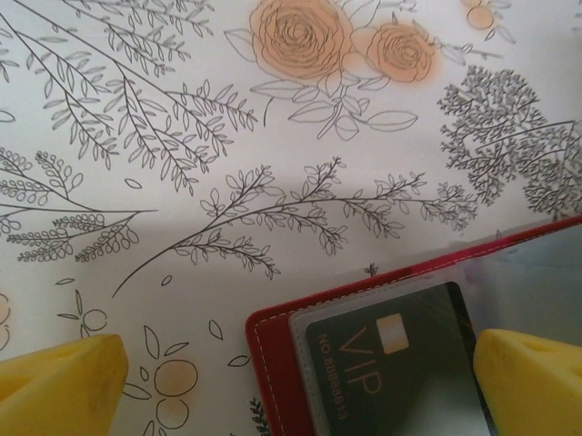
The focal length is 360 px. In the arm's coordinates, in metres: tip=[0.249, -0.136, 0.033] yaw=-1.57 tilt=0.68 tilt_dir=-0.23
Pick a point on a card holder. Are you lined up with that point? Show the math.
Card holder: at (271, 368)
Spot straight below the gripper: (293, 342)
Offset right in the picture ≈ -0.006 m
Offset up in the picture ≈ -0.008 m
Picture right, in the arm's axes = (cos(yaw), sin(yaw)) = (cos(-1.57), sin(-1.57)) = (0.001, -1.000)
Picture up, in the arm's axes = (-sin(yaw), cos(yaw)) = (1.000, 0.001)
Move = offset right × picture right + offset up × picture up = -0.006 × (0.001, -1.000) + (-0.008) × (1.000, 0.001) = (-0.008, 0.006) m
Goal = tip + move = (0.249, -0.136) + (-0.008, 0.006) = (0.241, -0.130) m
Distance to move = √((-0.008)² + 0.006²) = 0.010 m
Lined up (within 0.02 m)? 0.010 < 0.02, so yes
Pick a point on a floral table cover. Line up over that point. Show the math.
Floral table cover: at (182, 136)
Spot straight below the gripper: (293, 342)
Offset right in the picture ≈ -0.037 m
Offset up in the picture ≈ 0.067 m
Picture right, in the arm's axes = (cos(yaw), sin(yaw)) = (cos(-1.57), sin(-1.57)) = (0.001, -1.000)
Picture up, in the arm's axes = (-sin(yaw), cos(yaw)) = (1.000, 0.001)
Move = offset right × picture right + offset up × picture up = -0.037 × (0.001, -1.000) + 0.067 × (1.000, 0.001) = (0.067, 0.037) m
Goal = tip + move = (0.249, -0.136) + (0.067, 0.037) = (0.316, -0.099) m
Distance to move = √(0.067² + 0.037²) = 0.077 m
Already lined up (within 0.02 m)? 0.077 ≥ 0.02, so no
